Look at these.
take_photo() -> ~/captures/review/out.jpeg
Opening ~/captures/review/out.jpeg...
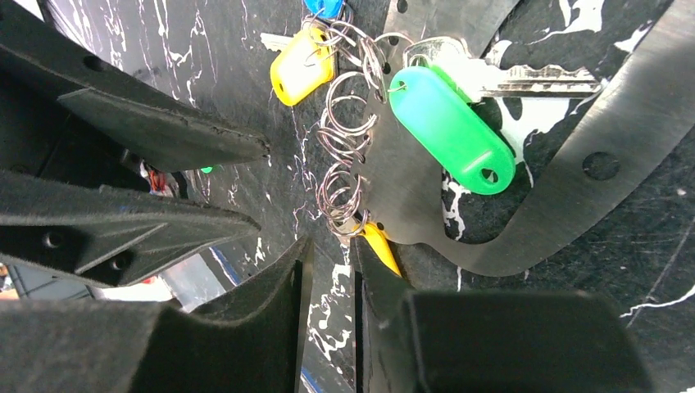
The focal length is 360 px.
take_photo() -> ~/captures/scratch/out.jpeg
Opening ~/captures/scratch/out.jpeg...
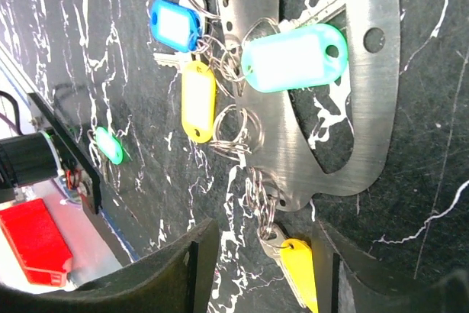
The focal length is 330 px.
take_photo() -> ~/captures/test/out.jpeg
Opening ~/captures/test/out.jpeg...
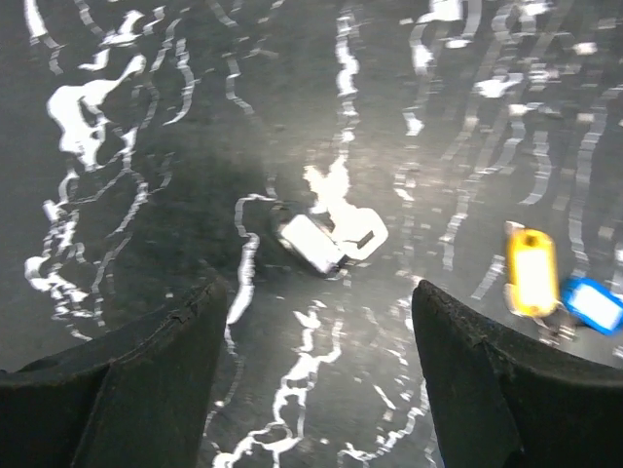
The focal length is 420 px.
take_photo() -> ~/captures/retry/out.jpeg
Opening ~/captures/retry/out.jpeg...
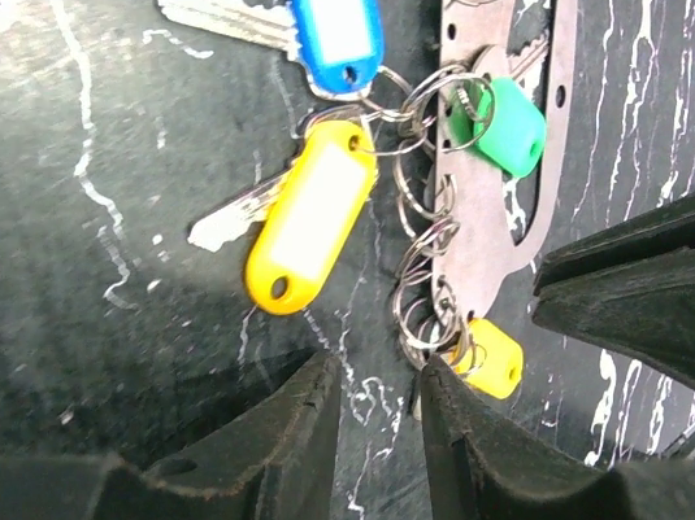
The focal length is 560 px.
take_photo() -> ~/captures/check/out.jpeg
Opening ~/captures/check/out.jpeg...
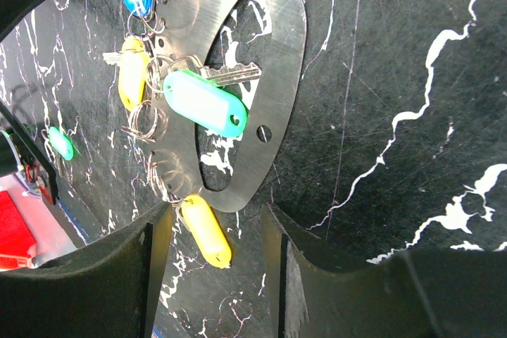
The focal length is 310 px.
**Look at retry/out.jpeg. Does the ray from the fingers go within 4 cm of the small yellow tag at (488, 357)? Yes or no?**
No.

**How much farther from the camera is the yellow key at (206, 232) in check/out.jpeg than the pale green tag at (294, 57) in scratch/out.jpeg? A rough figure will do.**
6 cm.

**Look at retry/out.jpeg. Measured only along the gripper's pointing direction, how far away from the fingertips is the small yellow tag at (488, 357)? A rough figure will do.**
3 cm.

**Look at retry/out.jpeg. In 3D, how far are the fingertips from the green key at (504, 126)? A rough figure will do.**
8 cm.

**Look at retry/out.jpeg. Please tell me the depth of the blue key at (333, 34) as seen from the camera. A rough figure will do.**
12 cm.

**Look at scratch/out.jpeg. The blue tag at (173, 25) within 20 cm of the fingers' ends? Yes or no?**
Yes.

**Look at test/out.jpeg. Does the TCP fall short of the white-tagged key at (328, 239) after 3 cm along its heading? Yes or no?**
Yes.

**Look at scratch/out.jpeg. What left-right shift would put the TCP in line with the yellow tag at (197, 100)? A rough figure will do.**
Left 4 cm.

